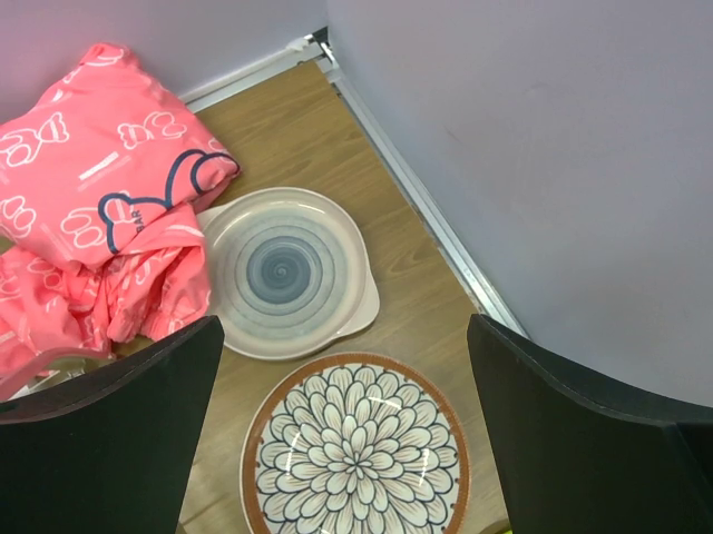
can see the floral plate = Yes
